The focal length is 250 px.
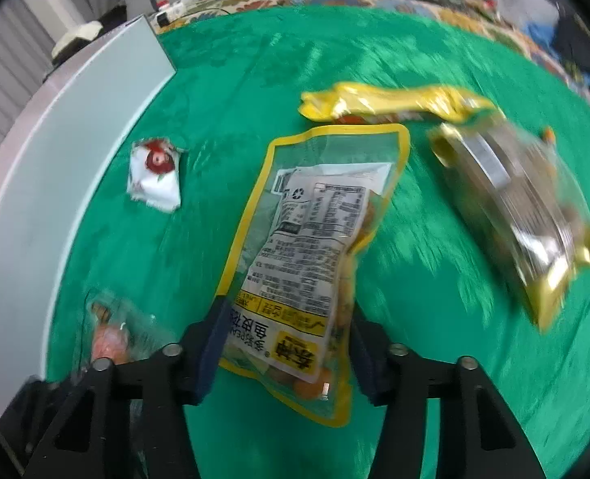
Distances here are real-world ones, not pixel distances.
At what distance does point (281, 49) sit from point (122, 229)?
0.27 metres

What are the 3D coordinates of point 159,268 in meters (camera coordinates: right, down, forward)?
(-0.100, 0.022, 0.166)

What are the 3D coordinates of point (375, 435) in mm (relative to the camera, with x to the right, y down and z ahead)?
(49, 115, 108)

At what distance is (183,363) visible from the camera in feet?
0.23

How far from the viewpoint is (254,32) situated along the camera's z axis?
27.6cm

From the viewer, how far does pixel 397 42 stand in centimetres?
22.3

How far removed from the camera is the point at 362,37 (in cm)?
23.3

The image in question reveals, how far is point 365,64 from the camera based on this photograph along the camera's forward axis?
21.0cm

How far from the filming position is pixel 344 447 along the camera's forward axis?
108 millimetres

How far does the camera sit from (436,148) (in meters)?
0.14

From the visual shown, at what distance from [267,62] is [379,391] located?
12.10 inches

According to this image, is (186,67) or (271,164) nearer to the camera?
(271,164)

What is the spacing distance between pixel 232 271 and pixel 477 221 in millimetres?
155

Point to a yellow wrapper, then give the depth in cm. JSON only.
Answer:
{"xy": [388, 102], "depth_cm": 16.3}

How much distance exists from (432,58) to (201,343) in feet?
1.12

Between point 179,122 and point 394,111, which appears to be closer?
point 394,111

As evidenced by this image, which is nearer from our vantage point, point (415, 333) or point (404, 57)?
point (415, 333)

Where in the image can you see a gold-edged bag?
[520, 216]

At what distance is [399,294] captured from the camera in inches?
5.34
